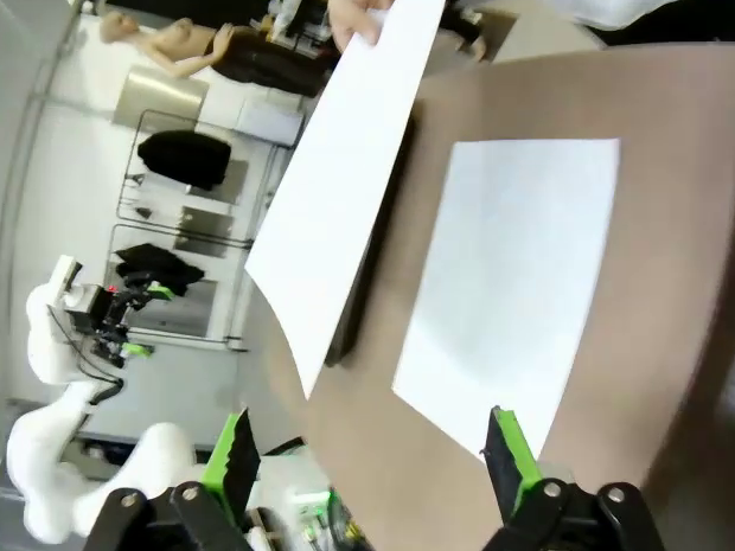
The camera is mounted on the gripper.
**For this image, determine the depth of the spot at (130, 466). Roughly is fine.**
70 centimetres

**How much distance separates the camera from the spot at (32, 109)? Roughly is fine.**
281 centimetres

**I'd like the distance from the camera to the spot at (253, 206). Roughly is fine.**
421 centimetres

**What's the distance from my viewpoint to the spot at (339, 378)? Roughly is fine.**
61 centimetres

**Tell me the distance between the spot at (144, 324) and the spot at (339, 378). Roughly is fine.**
422 centimetres

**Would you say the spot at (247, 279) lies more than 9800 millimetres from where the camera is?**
no

